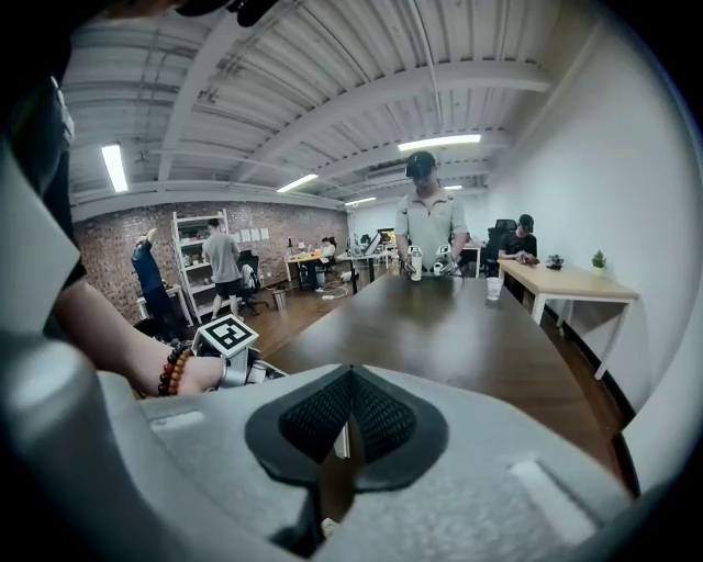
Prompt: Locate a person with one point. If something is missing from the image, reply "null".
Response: x=432, y=226

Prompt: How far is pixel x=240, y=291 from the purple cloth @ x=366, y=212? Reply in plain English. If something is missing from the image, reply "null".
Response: null

